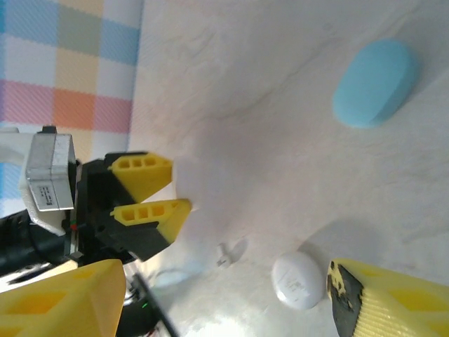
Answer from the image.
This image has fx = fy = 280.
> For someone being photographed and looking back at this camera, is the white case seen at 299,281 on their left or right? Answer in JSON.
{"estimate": "left"}
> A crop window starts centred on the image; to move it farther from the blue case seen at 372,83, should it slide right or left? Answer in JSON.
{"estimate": "left"}
